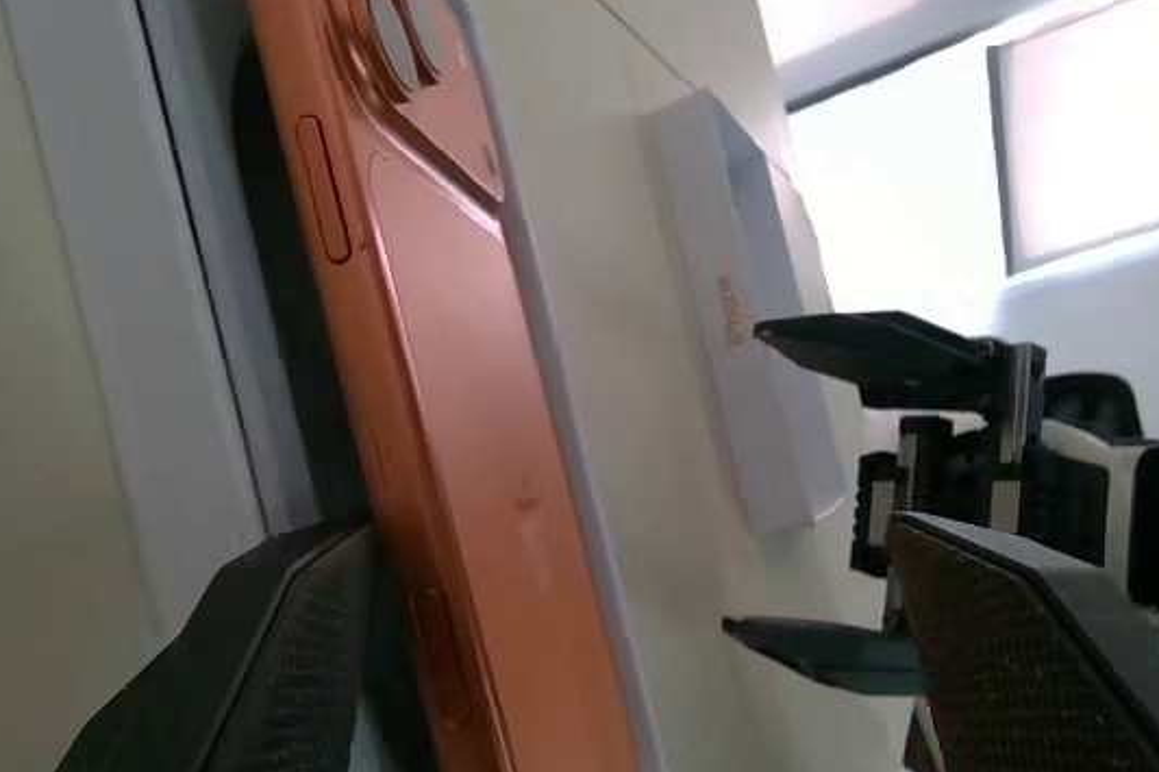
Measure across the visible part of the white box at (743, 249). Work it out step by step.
Actual span ≈ 20.0 cm
Edge pixels: (707, 92), (806, 524)
Span in the image = √((806 − 707)² + (524 − 92)²) = 443 px
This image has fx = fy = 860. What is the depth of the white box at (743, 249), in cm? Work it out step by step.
Distance = focal length × actual span / span in the image = 860 × 20.0 / 443 = 38.8 cm
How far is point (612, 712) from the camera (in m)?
0.162
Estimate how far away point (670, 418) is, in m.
0.324
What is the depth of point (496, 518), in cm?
11.7
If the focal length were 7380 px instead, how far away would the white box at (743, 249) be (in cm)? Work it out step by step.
Distance = focal length × actual span / span in the image = 7380 × 20.0 / 443 = 333.2 cm
